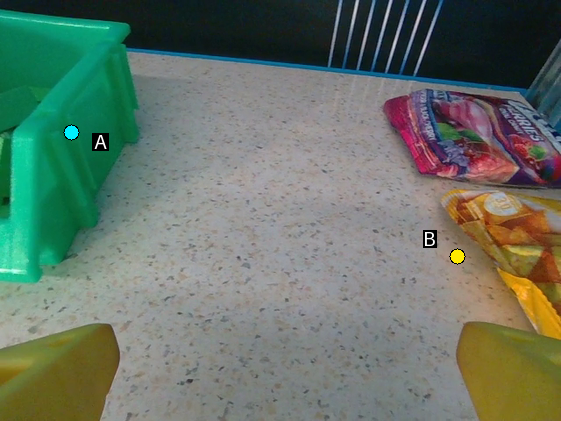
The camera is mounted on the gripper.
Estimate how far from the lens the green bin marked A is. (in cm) about 17.0 cm
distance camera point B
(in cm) about 22.2 cm
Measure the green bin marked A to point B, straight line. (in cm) about 23.6 cm
